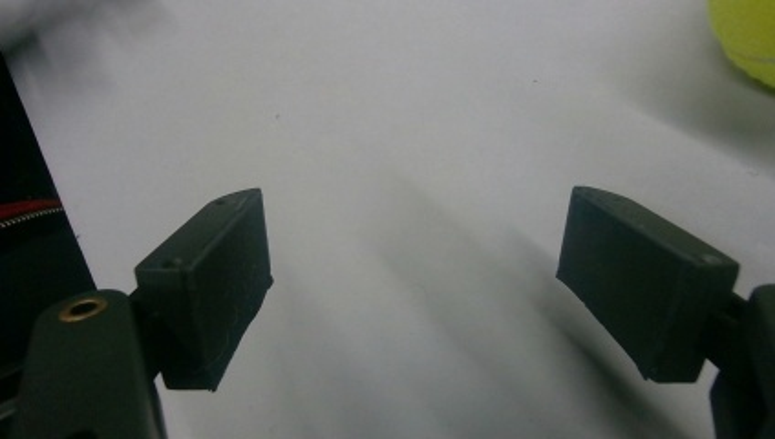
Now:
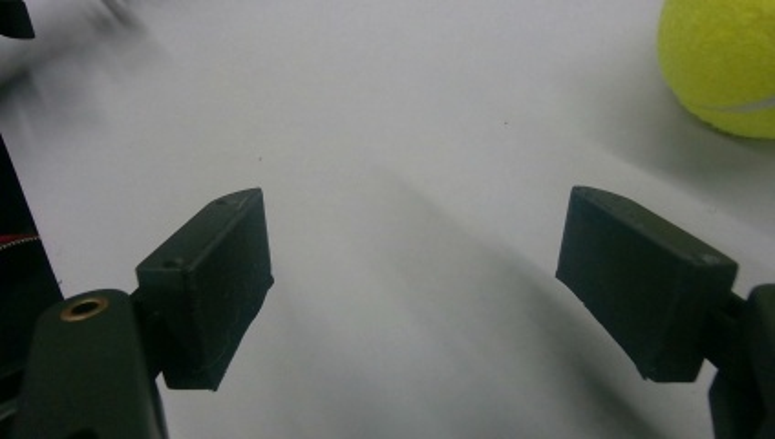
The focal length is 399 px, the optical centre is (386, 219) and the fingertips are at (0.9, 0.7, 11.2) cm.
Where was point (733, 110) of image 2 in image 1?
out of view
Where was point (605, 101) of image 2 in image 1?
[643, 58]
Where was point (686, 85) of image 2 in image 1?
[739, 34]
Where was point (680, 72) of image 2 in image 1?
[734, 19]
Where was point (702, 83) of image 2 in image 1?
[759, 30]
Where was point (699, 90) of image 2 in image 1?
[753, 40]
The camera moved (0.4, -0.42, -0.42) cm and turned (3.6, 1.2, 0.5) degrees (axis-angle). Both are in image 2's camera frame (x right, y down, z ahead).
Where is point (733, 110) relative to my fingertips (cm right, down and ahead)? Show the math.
In image 1: out of view, so can't triangulate
Depth by eye ≈ 10.4 cm
Right of the camera = (x − centre x) × depth / focal length = (733 − 386) × 10.4 / 399 = 9.0 cm
Down from the camera = (y − centre y) × depth / focal length = (110 − 219) × 10.4 / 399 = -2.8 cm
From the fingertips = (right, down, depth) − fingertips = (9.0, -2.8, 10.4) − (0.9, 0.7, 11.2) = (8.1, -3.5, -0.8) cm
Between the fingers? no
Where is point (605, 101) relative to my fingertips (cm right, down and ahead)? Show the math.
In image 1: (643, 58)
Lens distortion: small
Corrected for the turn = (643, 58) rotated by (-3.6, -1.2, -0.5) degrees = (624, 86)
Disparity in x = 624 − 605 = 19 px
Pixels from centre = 624 − 386 = 238 px
Depth = (focal length × move right − pixels from centre × move ahead) / disparity = (399 × 0.4 − 238 × (-0.42)) / 19 = (159.6 − (-99.96)) / 19 = 259.56 / 19 = 13.7 cm
Right of the camera = (x − centre x) × depth / focal length = (605 − 386) × 13.7 / 399 = 7.5 cm
Down from the camera = (y − centre y) × depth / focal length = (101 − 219) × 13.7 / 399 = -4.1 cm
From the fingertips = (right, down, depth) − fingertips = (7.5, -4.1, 13.7) − (0.9, 0.7, 11.2) = (6.6, -4.8, 2.5) cm
Between the fingers? no
